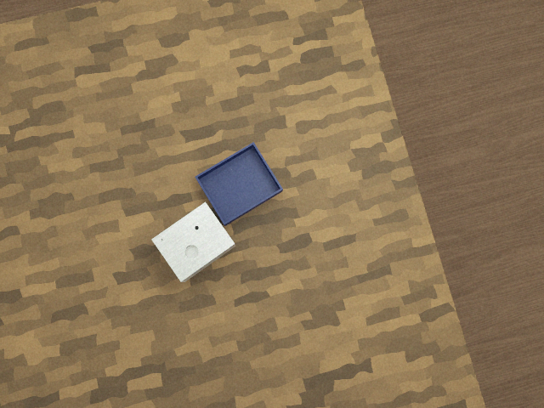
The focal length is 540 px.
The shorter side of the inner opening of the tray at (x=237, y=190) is 10.4cm.
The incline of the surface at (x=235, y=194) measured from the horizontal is 0°.
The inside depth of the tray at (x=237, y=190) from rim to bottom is 2.5cm.
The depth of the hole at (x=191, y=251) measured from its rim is 0.9cm.
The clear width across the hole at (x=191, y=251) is 2.5cm.
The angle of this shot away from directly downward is 8°.
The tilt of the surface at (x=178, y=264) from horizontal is 0°.
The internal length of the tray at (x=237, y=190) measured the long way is 12.7cm.
